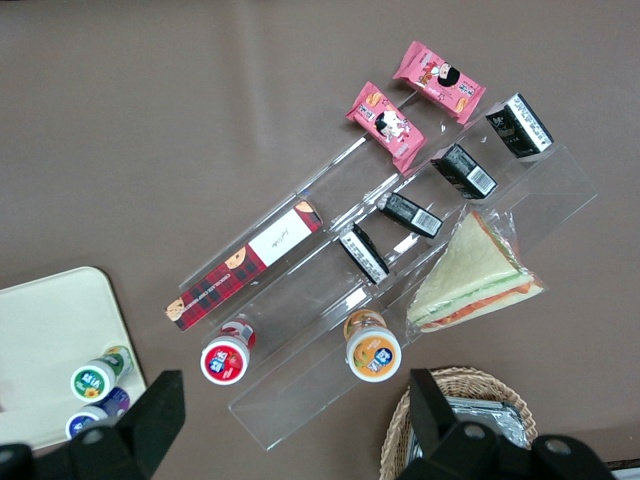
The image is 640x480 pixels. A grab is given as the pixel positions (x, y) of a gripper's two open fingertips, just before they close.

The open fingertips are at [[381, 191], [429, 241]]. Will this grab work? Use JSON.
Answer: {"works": false, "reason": "blocked"}

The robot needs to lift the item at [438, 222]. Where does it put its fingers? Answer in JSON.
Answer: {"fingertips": [[396, 232], [416, 197]]}

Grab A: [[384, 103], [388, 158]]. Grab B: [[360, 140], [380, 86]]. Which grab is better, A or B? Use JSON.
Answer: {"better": "B", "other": "too_narrow"}

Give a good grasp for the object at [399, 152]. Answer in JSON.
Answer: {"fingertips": [[374, 157], [393, 99]]}

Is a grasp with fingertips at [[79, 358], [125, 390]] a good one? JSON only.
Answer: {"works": true}

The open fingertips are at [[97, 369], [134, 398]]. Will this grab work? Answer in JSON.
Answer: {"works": false, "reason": "finger_hits_object"}

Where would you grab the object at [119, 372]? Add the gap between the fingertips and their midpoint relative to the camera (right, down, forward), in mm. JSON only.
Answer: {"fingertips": [[85, 355], [119, 393]], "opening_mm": 75, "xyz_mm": [-332, 200, 571]}

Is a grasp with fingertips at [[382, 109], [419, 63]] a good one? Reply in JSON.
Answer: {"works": false, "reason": "finger_hits_object"}

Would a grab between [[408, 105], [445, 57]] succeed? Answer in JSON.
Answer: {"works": true}

